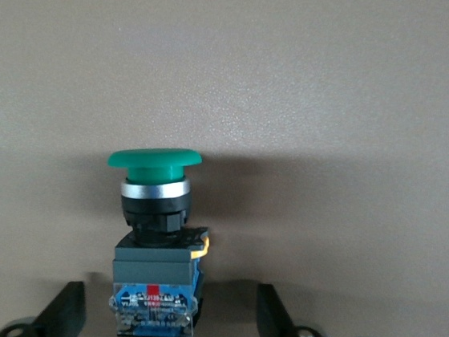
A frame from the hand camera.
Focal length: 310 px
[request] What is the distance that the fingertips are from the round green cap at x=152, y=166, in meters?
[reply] 0.079
